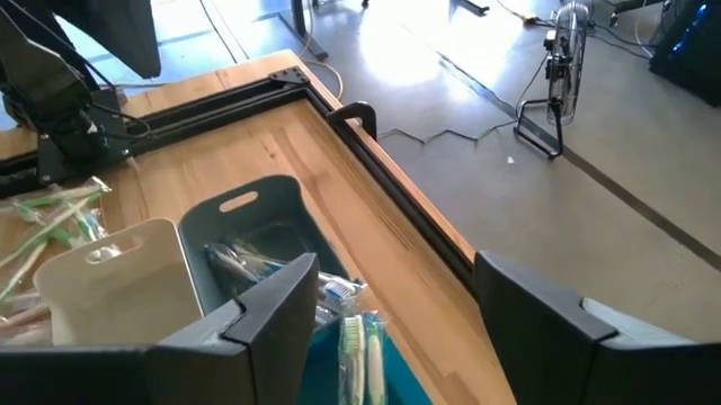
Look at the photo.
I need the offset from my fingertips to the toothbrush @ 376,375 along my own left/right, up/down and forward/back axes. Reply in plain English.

Roughly 0.3 centimetres to the left, 19.6 centimetres down and 14.6 centimetres forward.

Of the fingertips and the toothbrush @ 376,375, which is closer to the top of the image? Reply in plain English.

The fingertips are closer to the top edge than the toothbrush @ 376,375.

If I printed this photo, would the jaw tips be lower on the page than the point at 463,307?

No.

